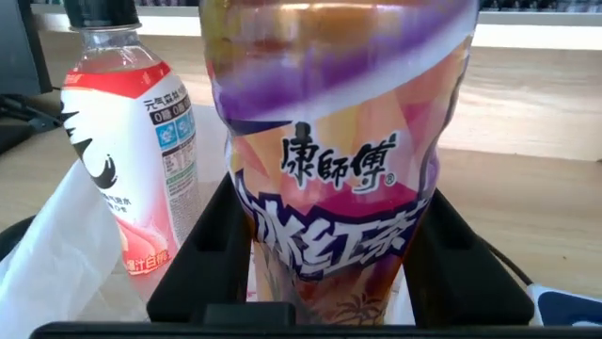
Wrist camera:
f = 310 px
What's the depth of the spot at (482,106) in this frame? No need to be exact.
approximately 17 inches
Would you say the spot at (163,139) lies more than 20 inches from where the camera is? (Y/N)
N
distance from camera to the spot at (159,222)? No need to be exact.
approximately 8 inches
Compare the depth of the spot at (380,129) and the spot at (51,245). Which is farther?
the spot at (51,245)
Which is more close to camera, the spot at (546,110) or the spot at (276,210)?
the spot at (276,210)
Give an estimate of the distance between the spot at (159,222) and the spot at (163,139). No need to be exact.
approximately 2 inches
